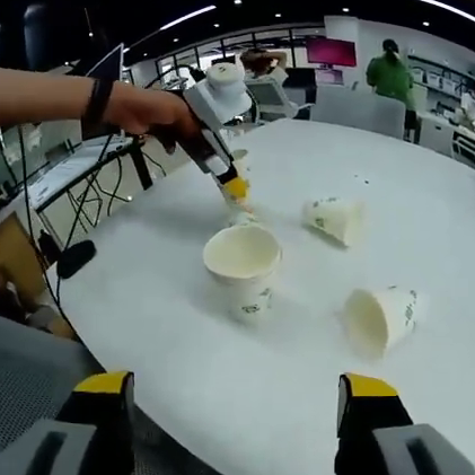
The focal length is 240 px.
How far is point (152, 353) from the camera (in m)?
0.256
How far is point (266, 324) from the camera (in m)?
0.269
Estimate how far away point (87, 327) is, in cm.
29.3
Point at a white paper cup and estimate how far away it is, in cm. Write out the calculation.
Location: (242, 256)
Opposite edges: (220, 286), (281, 255)
Span in the image = √((281 − 220)² + (286 − 255)²) = 68 px
True span ≈ 6.2 cm
Depth = focal length × true span / span in the image = 240 × 6.2 / 68 = 21.9 cm
